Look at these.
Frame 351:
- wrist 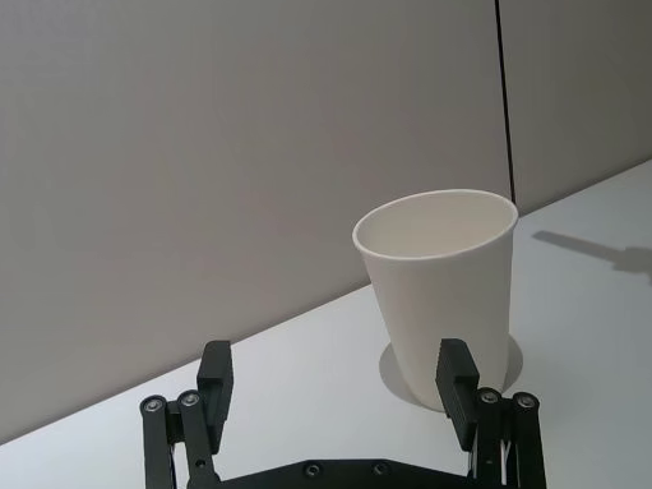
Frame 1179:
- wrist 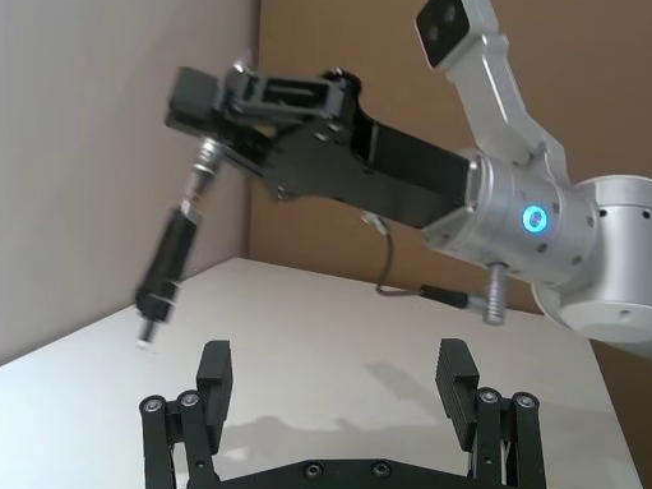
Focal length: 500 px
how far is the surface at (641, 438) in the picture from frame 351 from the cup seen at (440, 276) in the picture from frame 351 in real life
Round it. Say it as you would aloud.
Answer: Thirteen centimetres
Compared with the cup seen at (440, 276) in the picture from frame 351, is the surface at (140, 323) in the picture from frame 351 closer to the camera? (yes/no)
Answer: No
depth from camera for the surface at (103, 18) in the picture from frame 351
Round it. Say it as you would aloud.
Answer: Thirty-two centimetres
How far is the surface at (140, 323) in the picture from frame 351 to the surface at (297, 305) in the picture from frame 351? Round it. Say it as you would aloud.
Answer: Thirteen centimetres
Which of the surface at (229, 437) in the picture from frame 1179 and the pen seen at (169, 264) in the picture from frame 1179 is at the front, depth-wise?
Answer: The pen seen at (169, 264) in the picture from frame 1179
